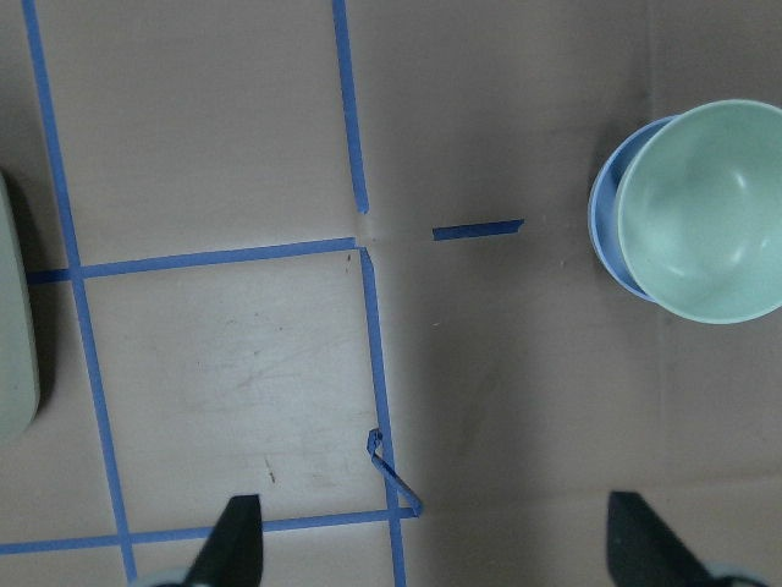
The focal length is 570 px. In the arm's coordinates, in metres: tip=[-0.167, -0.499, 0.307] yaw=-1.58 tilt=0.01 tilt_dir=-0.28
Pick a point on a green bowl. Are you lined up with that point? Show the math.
Green bowl: at (699, 195)
Going straight down, the gripper lands at: (411, 326)
Offset right in the picture: about 0.221 m
Offset up in the picture: about 0.100 m
Picture right, in the arm's axes = (cos(yaw), sin(yaw)) = (cos(-1.58), sin(-1.58)) = (-0.009, -1.000)
Picture up, in the arm's axes = (-sin(yaw), cos(yaw)) = (1.000, -0.009)
Move = offset right * picture right + offset up * picture up = 0.221 * (-0.009, -1.000) + 0.100 * (1.000, -0.009) = (0.098, -0.222) m
Goal = tip + move = (-0.167, -0.499) + (0.098, -0.222) = (-0.069, -0.721) m
Distance to move = sqrt(0.098^2 + (-0.222)^2) = 0.243 m
Lined up (within 0.02 m)? 0.243 >= 0.02, so no
